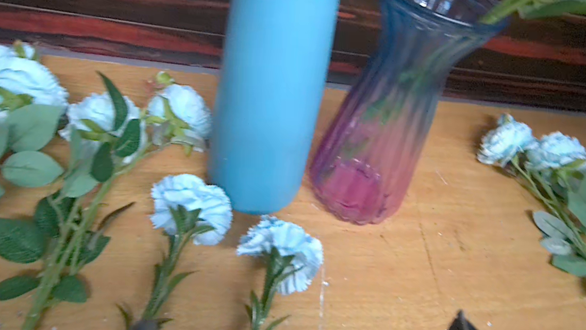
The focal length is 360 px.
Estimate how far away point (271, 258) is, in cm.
28.5
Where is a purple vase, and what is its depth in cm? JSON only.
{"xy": [449, 32], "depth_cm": 23.6}
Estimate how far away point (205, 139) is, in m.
0.379
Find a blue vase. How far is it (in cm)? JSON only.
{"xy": [283, 17], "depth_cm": 23.1}
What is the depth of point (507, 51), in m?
0.563
